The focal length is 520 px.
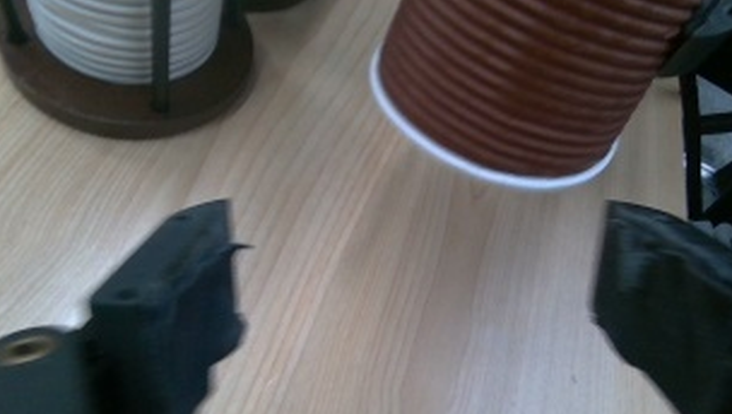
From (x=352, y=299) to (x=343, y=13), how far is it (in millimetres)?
175

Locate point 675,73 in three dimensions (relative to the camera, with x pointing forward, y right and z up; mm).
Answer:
(142, 84, 36)

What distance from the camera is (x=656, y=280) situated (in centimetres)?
8.2

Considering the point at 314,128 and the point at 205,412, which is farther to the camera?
the point at 314,128

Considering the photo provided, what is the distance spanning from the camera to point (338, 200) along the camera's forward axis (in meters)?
0.24

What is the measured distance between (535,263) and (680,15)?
14.7 centimetres

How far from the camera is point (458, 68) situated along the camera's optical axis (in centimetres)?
13.8

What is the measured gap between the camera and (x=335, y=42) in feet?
0.95

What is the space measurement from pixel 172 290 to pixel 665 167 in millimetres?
330

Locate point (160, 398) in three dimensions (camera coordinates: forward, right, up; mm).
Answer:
(68, -27, -25)

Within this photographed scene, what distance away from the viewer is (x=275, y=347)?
0.19m

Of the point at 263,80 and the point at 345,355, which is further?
the point at 263,80

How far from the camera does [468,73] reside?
0.14 m

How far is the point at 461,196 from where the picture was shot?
0.26 metres

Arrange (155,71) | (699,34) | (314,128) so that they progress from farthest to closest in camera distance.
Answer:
(314,128)
(155,71)
(699,34)

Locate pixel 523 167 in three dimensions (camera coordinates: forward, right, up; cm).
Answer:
(14.7, 4.4, 1.1)

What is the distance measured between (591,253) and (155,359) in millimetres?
244

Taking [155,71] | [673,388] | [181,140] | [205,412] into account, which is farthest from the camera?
[181,140]

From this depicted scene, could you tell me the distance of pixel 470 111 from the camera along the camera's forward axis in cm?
14.2

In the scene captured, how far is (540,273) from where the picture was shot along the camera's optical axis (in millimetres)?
249

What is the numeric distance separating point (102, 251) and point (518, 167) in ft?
0.49

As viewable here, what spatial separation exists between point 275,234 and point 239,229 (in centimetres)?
1.5

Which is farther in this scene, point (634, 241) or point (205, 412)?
point (205, 412)
